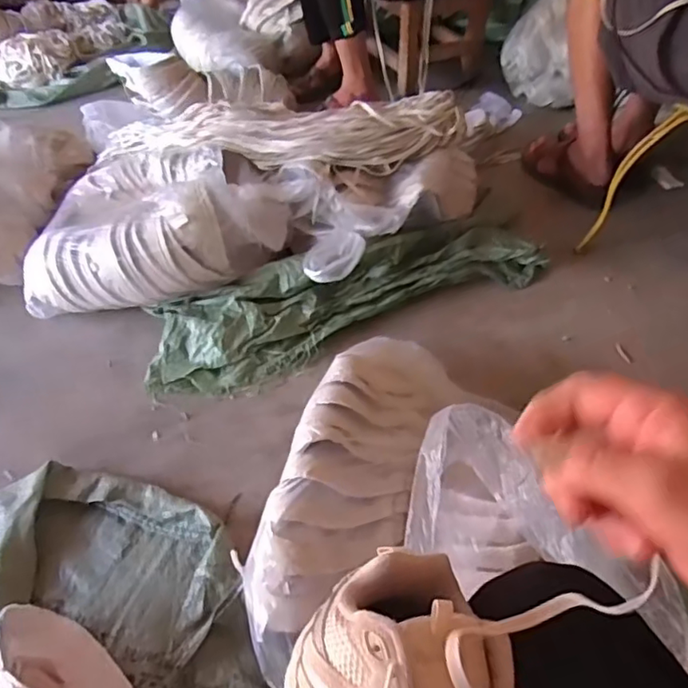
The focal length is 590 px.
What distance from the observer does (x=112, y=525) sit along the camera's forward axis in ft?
2.670

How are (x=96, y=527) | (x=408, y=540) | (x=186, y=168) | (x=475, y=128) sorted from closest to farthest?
(x=408, y=540) → (x=96, y=527) → (x=186, y=168) → (x=475, y=128)

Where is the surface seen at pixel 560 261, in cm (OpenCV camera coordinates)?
(45.1, -17.2, 123.0)

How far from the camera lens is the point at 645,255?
3.892 feet

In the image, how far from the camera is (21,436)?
923mm

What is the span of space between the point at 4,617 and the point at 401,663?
0.579 metres

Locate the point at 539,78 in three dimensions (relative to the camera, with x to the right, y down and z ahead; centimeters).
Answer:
(54.4, -73.7, 164.0)

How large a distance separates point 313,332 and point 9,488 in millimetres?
518

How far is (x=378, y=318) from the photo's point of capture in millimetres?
1089

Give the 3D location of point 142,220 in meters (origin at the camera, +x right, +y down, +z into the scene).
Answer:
(-0.345, -0.211, 1.010)

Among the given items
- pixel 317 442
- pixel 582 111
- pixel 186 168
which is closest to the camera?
pixel 317 442

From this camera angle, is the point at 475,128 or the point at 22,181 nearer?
the point at 22,181

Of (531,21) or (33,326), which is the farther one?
(531,21)

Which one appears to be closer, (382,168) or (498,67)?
(382,168)

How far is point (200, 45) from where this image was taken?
5.882ft

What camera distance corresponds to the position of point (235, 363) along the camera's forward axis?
1.005 metres

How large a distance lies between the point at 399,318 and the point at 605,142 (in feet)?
2.078

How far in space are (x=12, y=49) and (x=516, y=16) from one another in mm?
1539

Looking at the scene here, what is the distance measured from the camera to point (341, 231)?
3.618 feet

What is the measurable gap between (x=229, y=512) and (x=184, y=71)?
1227mm

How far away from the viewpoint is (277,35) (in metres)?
1.775

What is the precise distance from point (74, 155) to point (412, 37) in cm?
94.0

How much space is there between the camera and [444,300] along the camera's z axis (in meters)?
1.125
